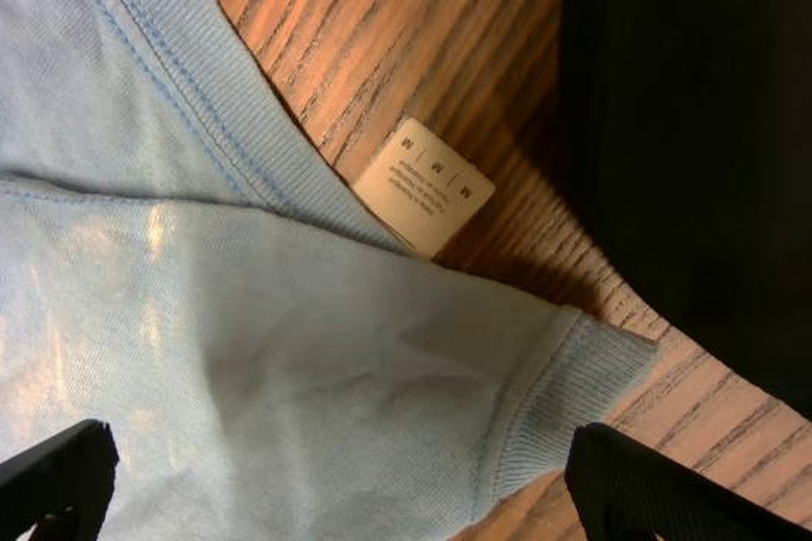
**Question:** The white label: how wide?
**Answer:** The white label is approximately 0.026 m in width.

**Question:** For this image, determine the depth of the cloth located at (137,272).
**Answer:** The distance from the camera to the cloth located at (137,272) is 0.133 m.

